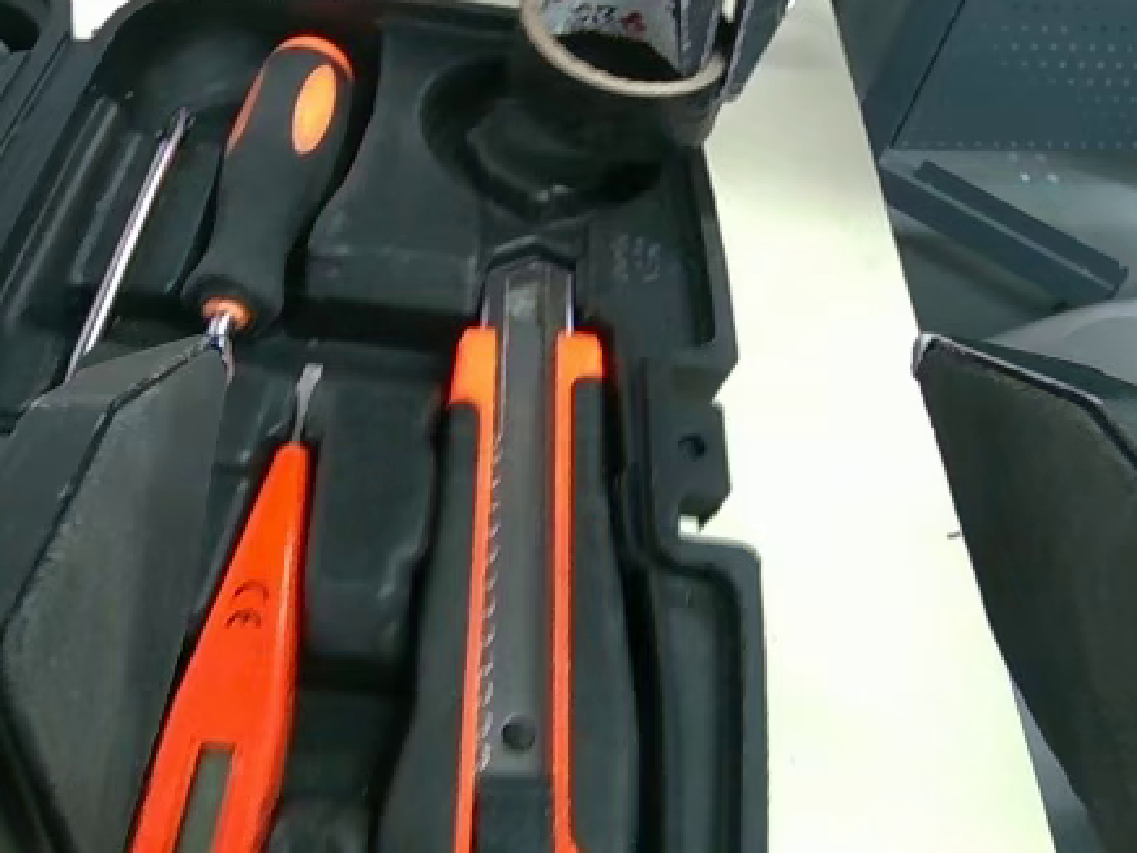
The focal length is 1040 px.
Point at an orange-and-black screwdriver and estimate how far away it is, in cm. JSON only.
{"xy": [288, 134], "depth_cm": 22.1}
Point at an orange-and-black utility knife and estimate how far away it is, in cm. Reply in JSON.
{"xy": [512, 791], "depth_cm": 14.7}
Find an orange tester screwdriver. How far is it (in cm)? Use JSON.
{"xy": [217, 770], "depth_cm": 14.3}
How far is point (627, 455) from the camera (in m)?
0.18
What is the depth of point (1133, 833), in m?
0.07
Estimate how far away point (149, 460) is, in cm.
8.1
